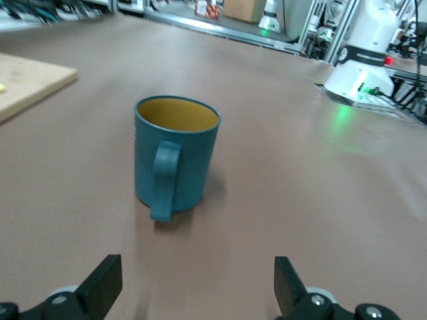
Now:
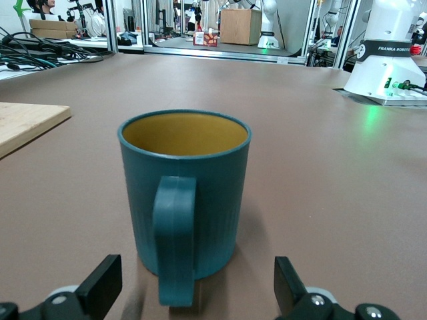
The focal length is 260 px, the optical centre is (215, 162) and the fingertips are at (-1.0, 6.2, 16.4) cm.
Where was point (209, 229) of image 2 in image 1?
[185, 179]
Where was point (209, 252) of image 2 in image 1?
[183, 194]
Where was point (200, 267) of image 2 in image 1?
[176, 203]
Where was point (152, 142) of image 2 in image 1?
[155, 117]
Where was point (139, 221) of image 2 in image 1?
[141, 168]
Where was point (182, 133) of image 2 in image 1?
[175, 113]
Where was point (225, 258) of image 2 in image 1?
[193, 201]
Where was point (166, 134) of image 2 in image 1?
[164, 112]
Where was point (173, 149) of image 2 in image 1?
[168, 124]
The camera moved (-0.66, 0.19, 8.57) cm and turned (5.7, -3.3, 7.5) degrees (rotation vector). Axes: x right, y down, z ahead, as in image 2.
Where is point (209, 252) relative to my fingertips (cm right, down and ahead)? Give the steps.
In image 1: (183, 194)
Lens distortion: small
Without the rotation = (183, 194) rotated by (-5.7, 3.3, -7.5) degrees = (204, 223)
Parallax in y = 223 − 252 = -29 px
Pixels from centre = 223 − 162 = 61 px
Depth = (focal length × move down − pixels from centre × move ahead) ÷ parallax = (260 × 0.19 − 61 × 8.57) ÷ (-29) = (49.4 − 522.77) ÷ (-29) = -473.37 ÷ (-29) = 16.3 cm
Right of the camera = (x − centre x) × depth ÷ focal length = (209 − 215) × 16.3 ÷ 260 = -0.4 cm
Down from the camera = (y − centre y) × depth ÷ focal length = (252 − 162) × 16.3 ÷ 260 = 5.6 cm
Offset = (right, down, depth) − fingertips = (-0.4, 5.6, 16.3) − (-1.0, 6.2, 16.4) = (0.6, -0.6, -0.1) cm
Between the fingers? yes
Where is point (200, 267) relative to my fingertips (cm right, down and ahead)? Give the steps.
In image 1: (176, 203)
Lens distortion: small
Without the rotation = (176, 203) rotated by (-5.7, 3.3, -7.5) degrees = (198, 233)
Parallax in y = 233 − 267 = -34 px
Pixels from centre = 233 − 162 = 71 px
Depth = (focal length × move down − pixels from centre × move ahead) ÷ parallax = (260 × 0.19 − 71 × 8.57) ÷ (-34) = (49.4 − 608.47) ÷ (-34) = -559.07 ÷ (-34) = 16.4 cm
Right of the camera = (x − centre x) × depth ÷ focal length = (200 − 215) × 16.4 ÷ 260 = -0.9 cm
Down from the camera = (y − centre y) × depth ÷ focal length = (267 − 162) × 16.4 ÷ 260 = 6.6 cm
Offset = (right, down, depth) − fingertips = (-0.9, 6.6, 16.4) − (-1.0, 6.2, 16.4) = (0.1, 0.4, 0.0) cm
Between the fingers? yes
